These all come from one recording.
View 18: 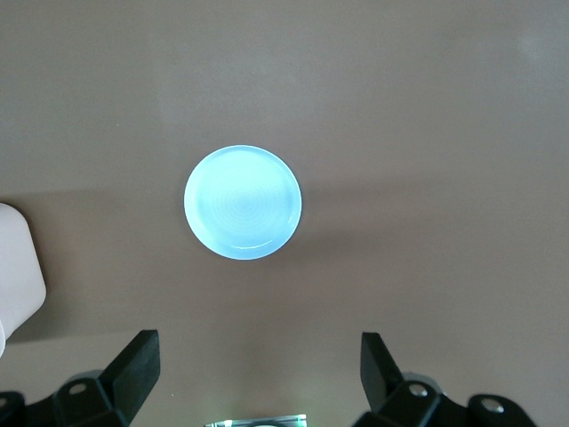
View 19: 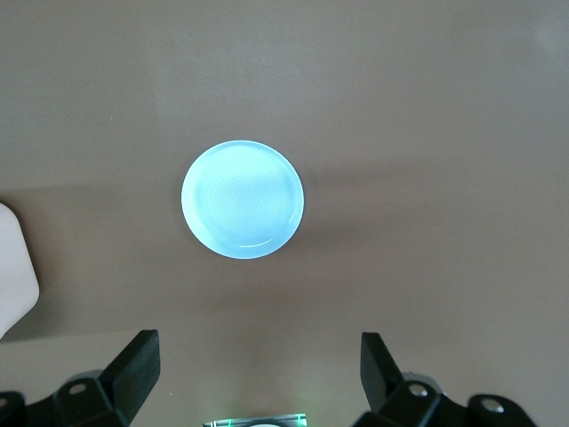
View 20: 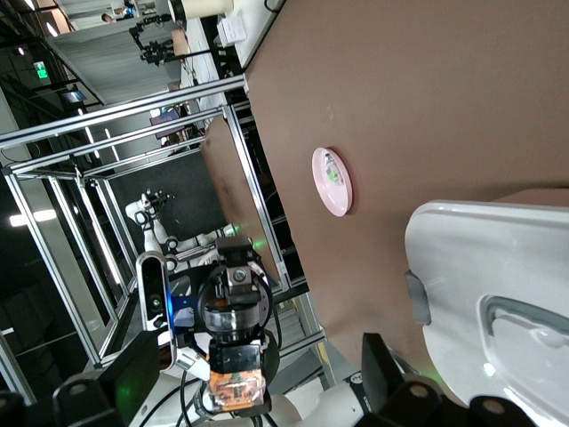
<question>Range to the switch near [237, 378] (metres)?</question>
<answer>Approximately 0.321 metres.</answer>
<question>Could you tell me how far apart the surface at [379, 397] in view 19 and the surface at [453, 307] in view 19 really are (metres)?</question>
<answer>Approximately 0.553 metres.</answer>
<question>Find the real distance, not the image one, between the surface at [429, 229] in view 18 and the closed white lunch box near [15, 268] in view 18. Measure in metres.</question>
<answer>Approximately 0.648 metres.</answer>
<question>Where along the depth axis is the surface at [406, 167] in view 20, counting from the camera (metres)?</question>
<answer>Approximately 0.604 metres.</answer>
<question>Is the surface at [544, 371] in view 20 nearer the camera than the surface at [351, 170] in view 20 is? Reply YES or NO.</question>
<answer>YES.</answer>
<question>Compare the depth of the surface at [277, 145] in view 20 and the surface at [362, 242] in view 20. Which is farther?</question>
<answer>The surface at [277, 145] in view 20.</answer>
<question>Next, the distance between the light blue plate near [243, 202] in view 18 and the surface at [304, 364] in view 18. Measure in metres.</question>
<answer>Approximately 0.325 metres.</answer>
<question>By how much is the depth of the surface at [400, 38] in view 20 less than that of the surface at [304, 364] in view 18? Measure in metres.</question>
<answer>0.122 metres.</answer>
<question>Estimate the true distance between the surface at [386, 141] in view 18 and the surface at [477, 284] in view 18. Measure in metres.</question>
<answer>Approximately 0.305 metres.</answer>
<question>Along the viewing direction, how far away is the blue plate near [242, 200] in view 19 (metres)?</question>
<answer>Approximately 0.534 metres.</answer>
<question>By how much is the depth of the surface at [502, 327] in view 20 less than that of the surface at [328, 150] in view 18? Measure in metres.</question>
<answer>0.246 metres.</answer>
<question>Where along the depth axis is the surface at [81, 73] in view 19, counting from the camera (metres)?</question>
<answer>Approximately 0.484 metres.</answer>
